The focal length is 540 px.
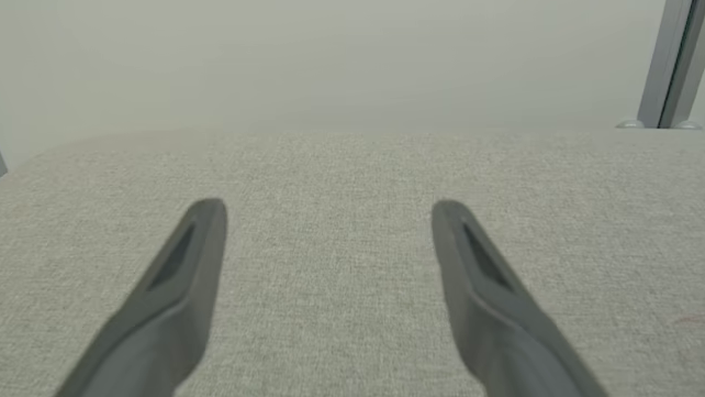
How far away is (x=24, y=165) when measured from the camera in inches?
17.86

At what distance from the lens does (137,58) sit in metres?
0.756

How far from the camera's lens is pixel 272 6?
2.266ft

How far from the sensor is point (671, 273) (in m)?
0.262

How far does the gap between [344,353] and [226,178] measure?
183 mm

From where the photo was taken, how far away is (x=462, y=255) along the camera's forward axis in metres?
0.090

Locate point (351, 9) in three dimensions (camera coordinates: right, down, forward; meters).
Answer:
(0.000, -0.242, 0.680)

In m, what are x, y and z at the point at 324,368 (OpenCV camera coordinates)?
(-0.012, 0.071, 0.227)

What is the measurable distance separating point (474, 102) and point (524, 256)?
1.585ft

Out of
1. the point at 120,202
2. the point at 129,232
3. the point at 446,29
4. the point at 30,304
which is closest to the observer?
the point at 30,304

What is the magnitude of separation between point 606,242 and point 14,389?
0.289 metres

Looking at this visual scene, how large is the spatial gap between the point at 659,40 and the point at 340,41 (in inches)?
15.67

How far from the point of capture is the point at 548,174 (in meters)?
0.355

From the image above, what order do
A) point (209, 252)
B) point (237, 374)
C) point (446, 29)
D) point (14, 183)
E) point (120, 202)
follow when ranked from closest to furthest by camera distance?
point (209, 252), point (237, 374), point (120, 202), point (14, 183), point (446, 29)

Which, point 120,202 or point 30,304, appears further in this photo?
point 120,202

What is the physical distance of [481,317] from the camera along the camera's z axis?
0.266 ft

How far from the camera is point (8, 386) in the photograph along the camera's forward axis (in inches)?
9.00

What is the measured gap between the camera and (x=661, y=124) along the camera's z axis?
736 mm

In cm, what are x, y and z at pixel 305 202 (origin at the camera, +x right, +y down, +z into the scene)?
(-2.9, 0.2, 33.9)

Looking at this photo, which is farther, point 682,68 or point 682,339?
point 682,68

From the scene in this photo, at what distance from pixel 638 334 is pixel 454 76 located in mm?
527

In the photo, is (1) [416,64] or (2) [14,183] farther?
(1) [416,64]

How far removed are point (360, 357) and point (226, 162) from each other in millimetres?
216
